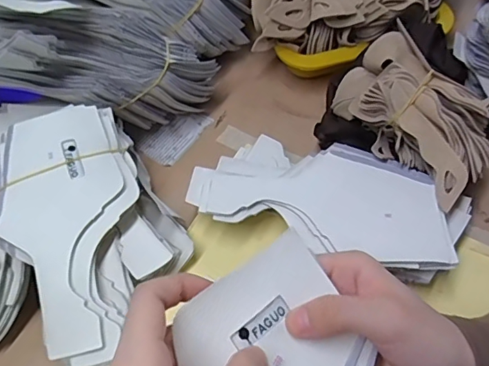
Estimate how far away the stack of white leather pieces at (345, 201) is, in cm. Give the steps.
Opposite edges: (193, 170), (458, 259)
True size ≈ 24.4 cm
Size in the image = √((458 - 193)² + (259 - 170)²) = 280 px
Focal length ≈ 480 px
Depth = focal length · true size / size in the image = 480 · 24.4 / 280 = 41.8 cm
